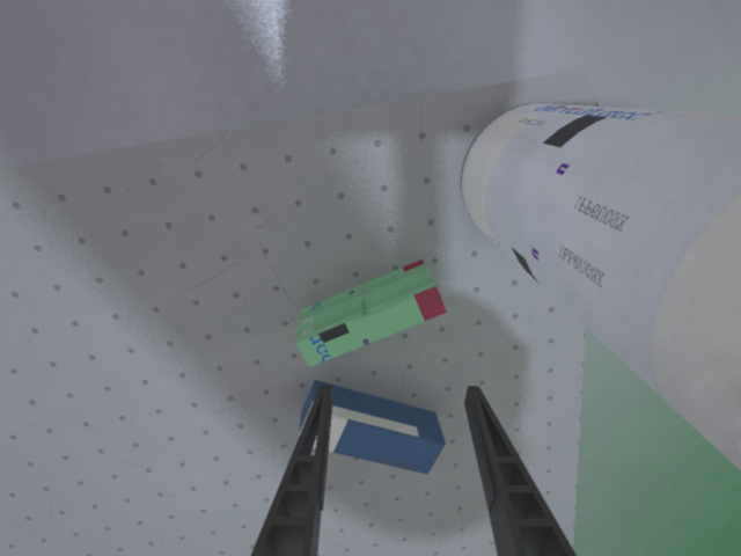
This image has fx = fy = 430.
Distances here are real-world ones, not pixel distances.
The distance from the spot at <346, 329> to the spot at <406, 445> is 6.9 cm.
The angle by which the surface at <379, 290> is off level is 90°.
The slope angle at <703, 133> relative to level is 90°.
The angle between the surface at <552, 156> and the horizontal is 90°.
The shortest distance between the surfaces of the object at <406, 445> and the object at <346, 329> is 2.6 cm.
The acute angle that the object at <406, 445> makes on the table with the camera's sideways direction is 22°.
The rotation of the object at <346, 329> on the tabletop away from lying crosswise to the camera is 23°.
